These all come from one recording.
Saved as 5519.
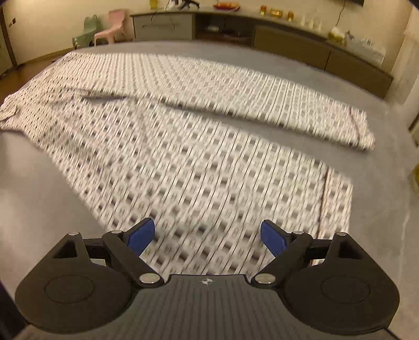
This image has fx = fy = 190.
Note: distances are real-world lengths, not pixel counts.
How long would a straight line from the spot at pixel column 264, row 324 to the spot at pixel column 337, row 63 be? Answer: 1.85 m.
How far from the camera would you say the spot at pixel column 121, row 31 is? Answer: 1.58 m.
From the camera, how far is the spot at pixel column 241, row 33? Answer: 1.37 m.
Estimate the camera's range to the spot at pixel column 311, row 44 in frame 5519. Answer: 1.15 m.
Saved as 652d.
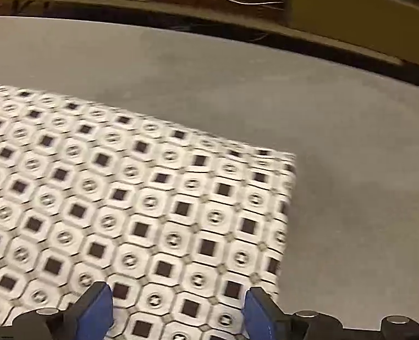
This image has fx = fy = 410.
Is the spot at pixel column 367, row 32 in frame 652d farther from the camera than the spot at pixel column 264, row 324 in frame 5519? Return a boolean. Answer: True
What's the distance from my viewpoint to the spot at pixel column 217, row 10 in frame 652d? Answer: 1.42 m.
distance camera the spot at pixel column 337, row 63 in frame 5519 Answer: 1.19 m.
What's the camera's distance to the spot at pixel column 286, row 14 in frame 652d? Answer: 1.40 m.
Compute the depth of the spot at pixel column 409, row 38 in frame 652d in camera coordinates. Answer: 1.36 m.
